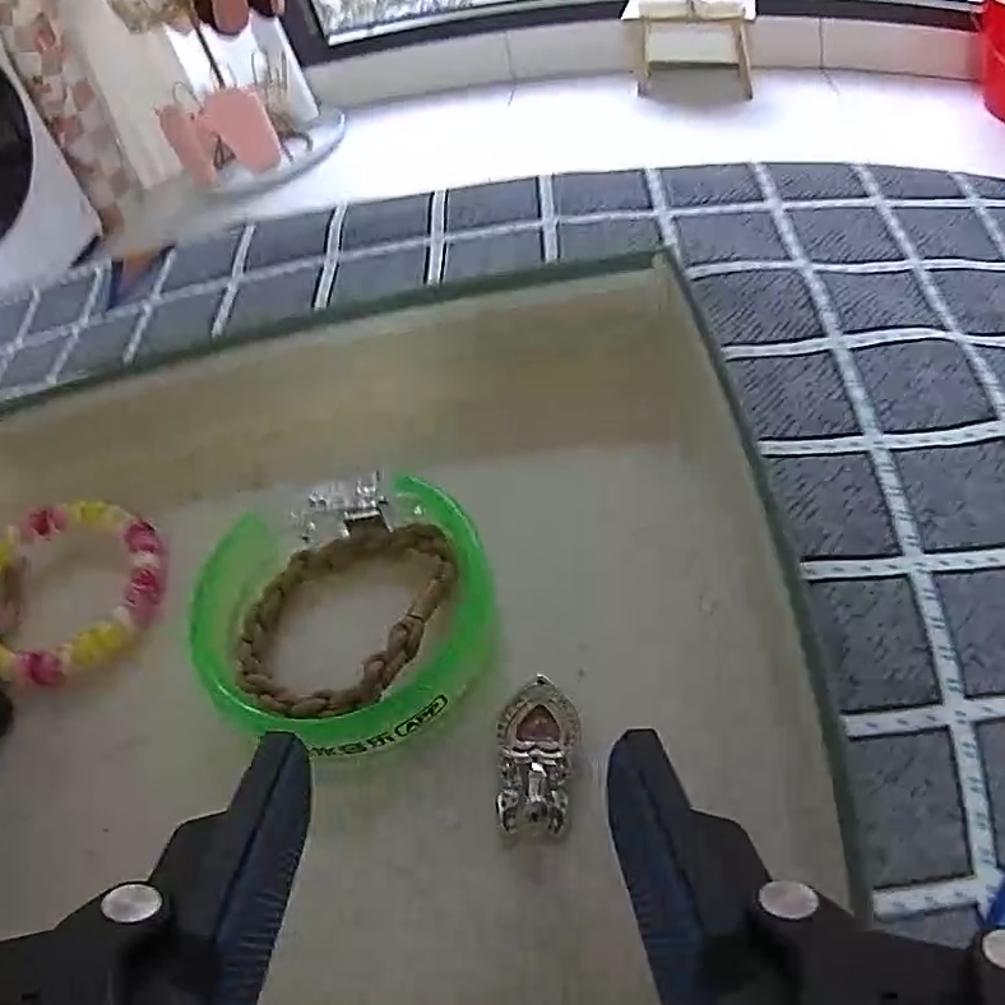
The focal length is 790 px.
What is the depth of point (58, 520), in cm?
22.5
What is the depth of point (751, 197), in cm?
25.8
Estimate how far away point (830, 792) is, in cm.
11.6
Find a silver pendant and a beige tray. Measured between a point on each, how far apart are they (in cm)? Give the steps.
Silver pendant: pixel (535, 764), depth ≈ 15.4 cm
Beige tray: pixel (732, 401), depth ≈ 16.4 cm
Offset across the image ≈ 8.9 cm
Depth offset = 16.4 - 15.4 = 1.0 cm
Distance = √(offset across the image² + depth offset²) = √(8.9² + 1.0²) = 9.0 cm
